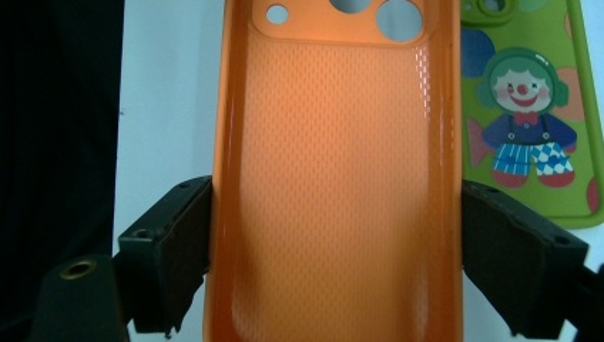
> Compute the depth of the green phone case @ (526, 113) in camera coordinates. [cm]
roughly 16.0 cm
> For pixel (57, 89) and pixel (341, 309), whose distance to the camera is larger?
pixel (57, 89)
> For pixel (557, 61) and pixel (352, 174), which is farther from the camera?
pixel (557, 61)
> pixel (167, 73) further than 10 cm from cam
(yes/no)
yes
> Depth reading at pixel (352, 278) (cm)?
roughly 8.3 cm
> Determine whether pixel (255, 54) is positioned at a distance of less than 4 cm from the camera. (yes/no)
no
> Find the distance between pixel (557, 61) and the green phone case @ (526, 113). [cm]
roughly 3.6 cm
